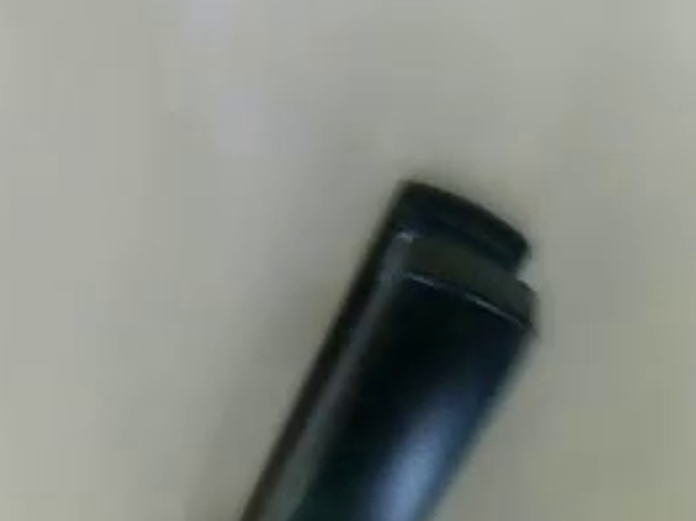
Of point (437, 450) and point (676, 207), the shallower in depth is point (437, 450).
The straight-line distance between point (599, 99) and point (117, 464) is 0.14 m.
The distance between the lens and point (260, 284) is 0.22 m.
